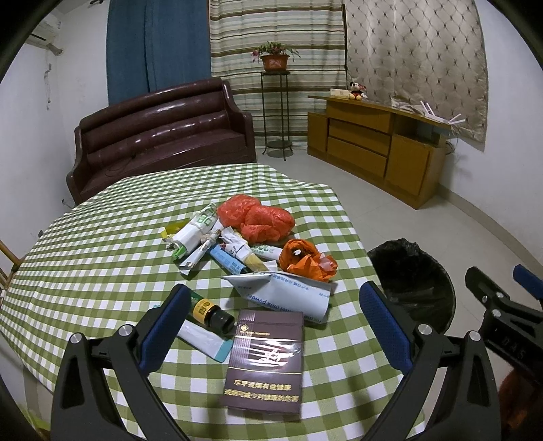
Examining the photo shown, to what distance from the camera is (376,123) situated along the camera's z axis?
1.291 metres

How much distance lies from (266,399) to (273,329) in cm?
5.8

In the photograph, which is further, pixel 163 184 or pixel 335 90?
pixel 335 90

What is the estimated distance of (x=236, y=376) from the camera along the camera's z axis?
121mm

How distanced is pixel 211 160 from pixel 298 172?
81.0 cm

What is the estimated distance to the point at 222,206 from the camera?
268 mm

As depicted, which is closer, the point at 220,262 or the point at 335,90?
the point at 220,262

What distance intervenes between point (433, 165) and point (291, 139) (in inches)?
62.79

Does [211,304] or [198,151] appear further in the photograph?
[198,151]

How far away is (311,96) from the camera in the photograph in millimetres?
1788

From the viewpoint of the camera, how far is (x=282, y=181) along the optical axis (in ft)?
1.500

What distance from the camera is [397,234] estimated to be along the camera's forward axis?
113.9cm

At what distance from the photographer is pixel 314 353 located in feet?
0.504

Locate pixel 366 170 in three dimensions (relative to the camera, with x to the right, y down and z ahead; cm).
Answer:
(78.2, -49.4, 161.9)

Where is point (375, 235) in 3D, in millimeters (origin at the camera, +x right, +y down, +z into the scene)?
(603, 41, 1147)

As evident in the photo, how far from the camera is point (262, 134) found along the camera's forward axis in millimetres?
2214

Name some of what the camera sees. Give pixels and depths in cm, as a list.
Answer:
- orange bag (305,259): 19.1 cm
- white pouch (282,293): 17.6 cm
- cigarette carton (265,360): 13.2 cm
- small bottle (212,313): 16.8 cm

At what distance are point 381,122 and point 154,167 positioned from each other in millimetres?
1843
